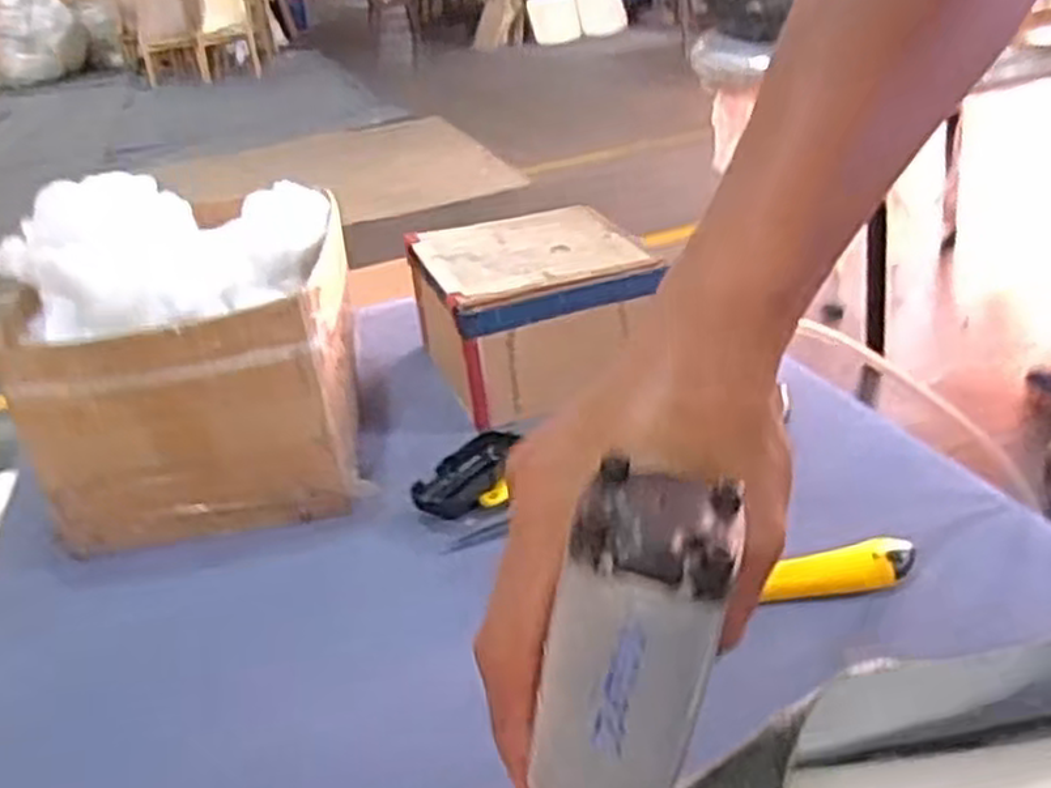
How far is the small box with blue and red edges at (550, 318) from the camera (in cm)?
97.3
